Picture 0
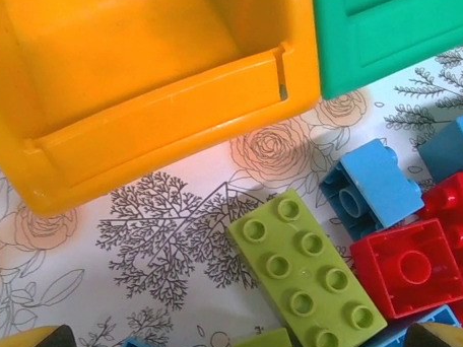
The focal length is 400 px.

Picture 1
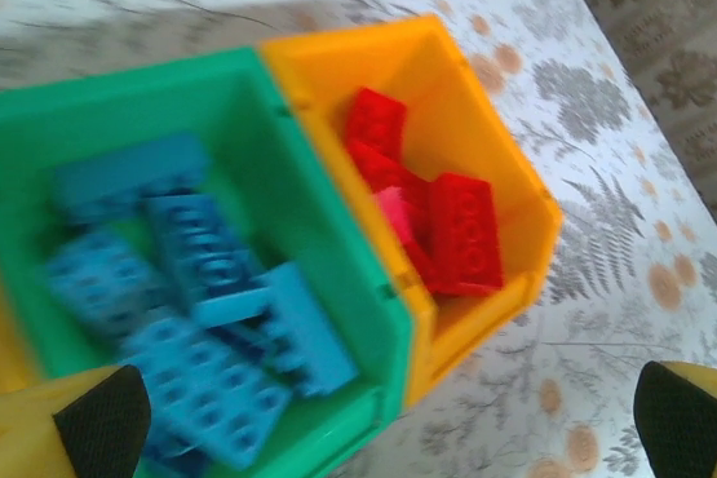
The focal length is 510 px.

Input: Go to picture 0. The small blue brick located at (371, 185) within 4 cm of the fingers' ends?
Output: No.
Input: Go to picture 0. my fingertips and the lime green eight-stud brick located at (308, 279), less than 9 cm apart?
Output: Yes.
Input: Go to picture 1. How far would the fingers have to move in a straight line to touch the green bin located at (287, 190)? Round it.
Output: 14 cm.
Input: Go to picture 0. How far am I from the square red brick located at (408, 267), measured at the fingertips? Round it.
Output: 9 cm.
